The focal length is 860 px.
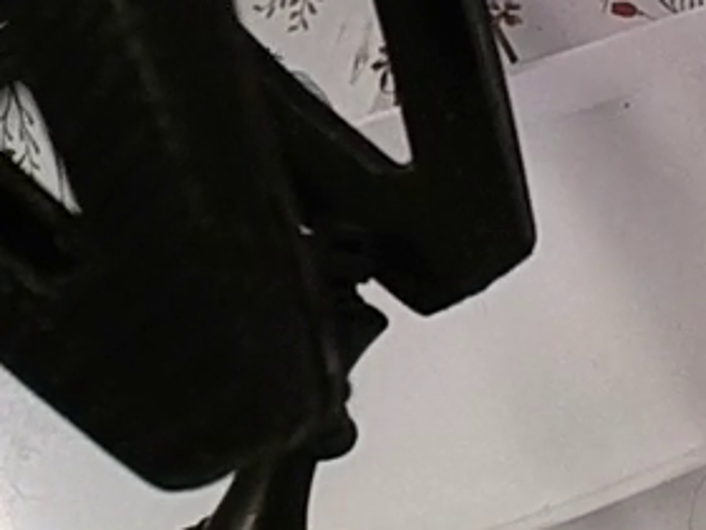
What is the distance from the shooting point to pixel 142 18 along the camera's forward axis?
0.04m

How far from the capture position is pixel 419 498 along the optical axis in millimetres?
212

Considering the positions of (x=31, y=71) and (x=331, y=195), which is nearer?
(x=31, y=71)

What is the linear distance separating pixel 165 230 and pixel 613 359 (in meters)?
0.19

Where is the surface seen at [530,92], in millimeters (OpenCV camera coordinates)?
(49, -46, 228)

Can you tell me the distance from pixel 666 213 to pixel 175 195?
0.21 m

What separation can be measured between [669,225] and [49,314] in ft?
0.67

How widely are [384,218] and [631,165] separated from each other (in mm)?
162

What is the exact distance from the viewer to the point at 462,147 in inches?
3.32

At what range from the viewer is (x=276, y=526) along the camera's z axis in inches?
3.36

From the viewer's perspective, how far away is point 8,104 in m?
0.25

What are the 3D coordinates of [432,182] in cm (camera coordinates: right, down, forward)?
(0.8, -0.8, 8.7)

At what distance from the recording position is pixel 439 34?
8.2 centimetres

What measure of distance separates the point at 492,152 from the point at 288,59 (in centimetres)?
17.5

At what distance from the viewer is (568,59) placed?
0.22 m

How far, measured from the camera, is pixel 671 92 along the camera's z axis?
0.777ft

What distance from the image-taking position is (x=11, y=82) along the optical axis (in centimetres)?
24.3

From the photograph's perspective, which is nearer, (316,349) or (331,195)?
(316,349)

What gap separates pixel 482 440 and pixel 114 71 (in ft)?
0.61

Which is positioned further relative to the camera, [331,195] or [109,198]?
[331,195]

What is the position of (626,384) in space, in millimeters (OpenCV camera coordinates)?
(71, 32, 216)
